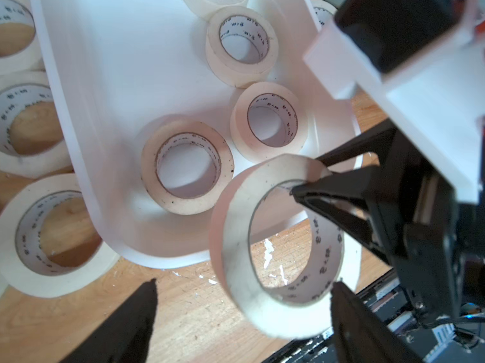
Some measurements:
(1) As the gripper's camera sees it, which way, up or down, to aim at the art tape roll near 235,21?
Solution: Up.
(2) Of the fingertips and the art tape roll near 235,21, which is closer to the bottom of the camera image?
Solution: The fingertips.
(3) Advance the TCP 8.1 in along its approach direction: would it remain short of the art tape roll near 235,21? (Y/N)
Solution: Y.
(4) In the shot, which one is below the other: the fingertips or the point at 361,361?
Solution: The point at 361,361.
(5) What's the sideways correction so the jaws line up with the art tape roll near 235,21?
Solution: Left by 0.3 in.
